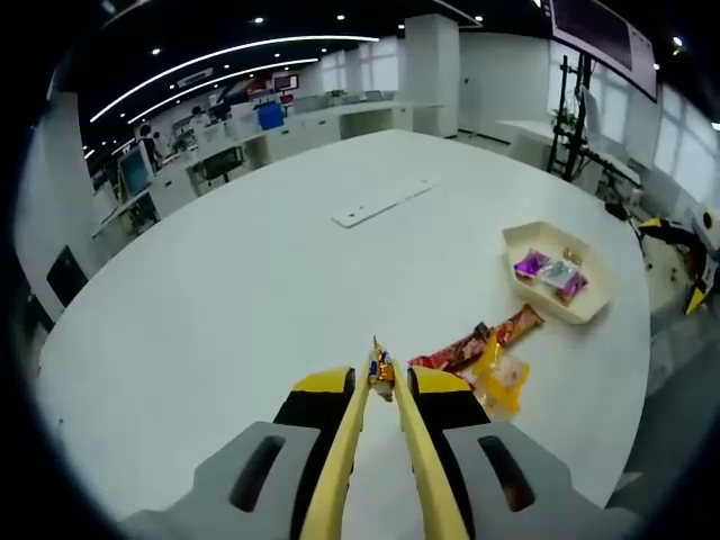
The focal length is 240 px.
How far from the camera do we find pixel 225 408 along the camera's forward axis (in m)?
0.188

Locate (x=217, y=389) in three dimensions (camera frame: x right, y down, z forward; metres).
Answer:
(-0.187, 0.145, 0.204)

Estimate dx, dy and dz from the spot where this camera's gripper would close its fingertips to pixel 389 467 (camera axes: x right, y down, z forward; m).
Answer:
(0.013, 0.126, 0.029)

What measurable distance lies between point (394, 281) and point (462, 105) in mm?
5134

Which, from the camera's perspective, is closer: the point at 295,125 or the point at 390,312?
the point at 390,312

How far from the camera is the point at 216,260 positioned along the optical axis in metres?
0.383

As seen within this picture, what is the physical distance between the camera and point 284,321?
279 millimetres

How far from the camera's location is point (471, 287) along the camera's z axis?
30.4cm

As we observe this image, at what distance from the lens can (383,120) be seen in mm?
2711

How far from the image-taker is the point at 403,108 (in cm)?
263.7

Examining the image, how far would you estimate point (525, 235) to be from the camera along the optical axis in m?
0.356

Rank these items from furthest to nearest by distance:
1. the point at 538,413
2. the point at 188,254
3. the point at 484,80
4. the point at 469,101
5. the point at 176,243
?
1. the point at 469,101
2. the point at 484,80
3. the point at 176,243
4. the point at 188,254
5. the point at 538,413

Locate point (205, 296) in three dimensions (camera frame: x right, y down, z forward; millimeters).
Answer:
(-284, 49, 315)

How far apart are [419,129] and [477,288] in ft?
15.006

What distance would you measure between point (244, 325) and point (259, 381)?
0.287 feet

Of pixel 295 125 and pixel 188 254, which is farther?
pixel 295 125

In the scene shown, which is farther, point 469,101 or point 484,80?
point 469,101

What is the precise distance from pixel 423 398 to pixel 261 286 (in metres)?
0.316

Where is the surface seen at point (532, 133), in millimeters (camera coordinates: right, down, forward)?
(1367, -1173, 1514)

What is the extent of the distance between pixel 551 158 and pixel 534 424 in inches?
74.11

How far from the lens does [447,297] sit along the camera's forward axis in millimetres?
295

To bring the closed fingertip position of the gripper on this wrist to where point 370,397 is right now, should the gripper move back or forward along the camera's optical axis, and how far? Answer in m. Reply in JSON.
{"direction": "forward", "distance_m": 0.083}

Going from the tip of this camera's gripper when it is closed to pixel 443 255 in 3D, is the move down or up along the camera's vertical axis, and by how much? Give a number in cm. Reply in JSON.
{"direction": "up", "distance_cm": 6.7}

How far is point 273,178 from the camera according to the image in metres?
0.675

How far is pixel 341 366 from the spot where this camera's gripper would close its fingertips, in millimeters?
127

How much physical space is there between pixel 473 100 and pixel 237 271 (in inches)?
201.32

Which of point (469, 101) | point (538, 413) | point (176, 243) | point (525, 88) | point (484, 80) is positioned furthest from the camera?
point (469, 101)
